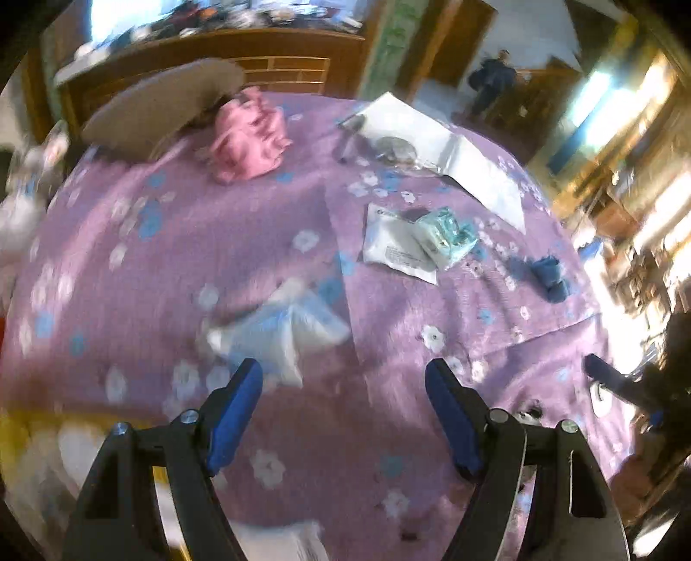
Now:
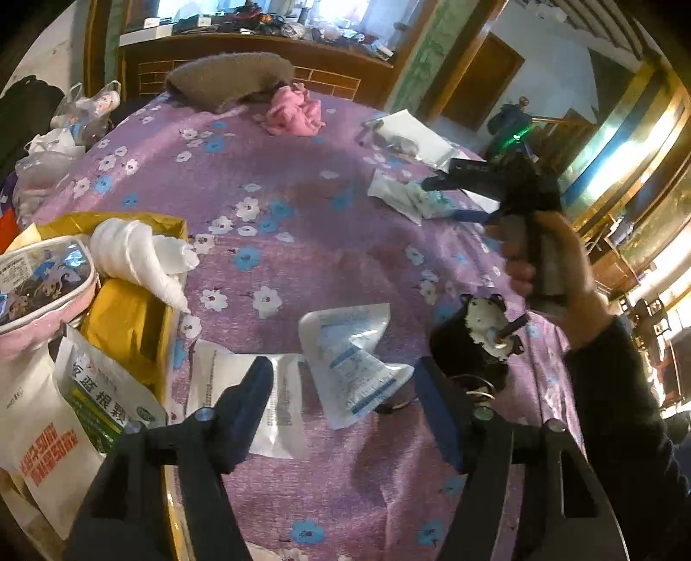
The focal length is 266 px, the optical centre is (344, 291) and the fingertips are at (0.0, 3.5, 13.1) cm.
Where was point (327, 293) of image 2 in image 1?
[335, 446]
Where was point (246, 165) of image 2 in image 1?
[194, 253]
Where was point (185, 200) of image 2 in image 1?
[131, 337]
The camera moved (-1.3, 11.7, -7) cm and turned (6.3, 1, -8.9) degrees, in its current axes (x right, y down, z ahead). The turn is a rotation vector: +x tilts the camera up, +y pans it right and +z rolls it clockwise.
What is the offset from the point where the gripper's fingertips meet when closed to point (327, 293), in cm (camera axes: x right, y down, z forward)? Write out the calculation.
Same point in image 1: (335, 446)
Lens distortion: too large to triangulate
Estimated depth ≈ 21.7 cm
Right of the camera = (x - centre x) * depth / focal length = (327 - 344) * 21.7 / 266 = -1.4 cm
Down from the camera = (y - centre y) * depth / focal length = (293 - 291) * 21.7 / 266 = 0.2 cm
Offset = (right, down, depth) - fingertips = (-1.4, 0.2, 21.7) - (0.0, 3.5, 13.1) = (-1.4, -3.3, 8.6) cm
Between the fingers? no
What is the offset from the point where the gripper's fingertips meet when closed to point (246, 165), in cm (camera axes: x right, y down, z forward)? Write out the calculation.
Same point in image 1: (194, 253)
Lens distortion: too large to triangulate
Estimated depth ≈ 27.0 cm
Right of the camera ≈ -11.4 cm
Down from the camera ≈ -14.7 cm
Offset = (right, down, depth) - fingertips = (-11.4, -14.7, 27.0) - (0.0, 3.5, 13.1) = (-11.4, -18.2, 13.9) cm
Between the fingers? no
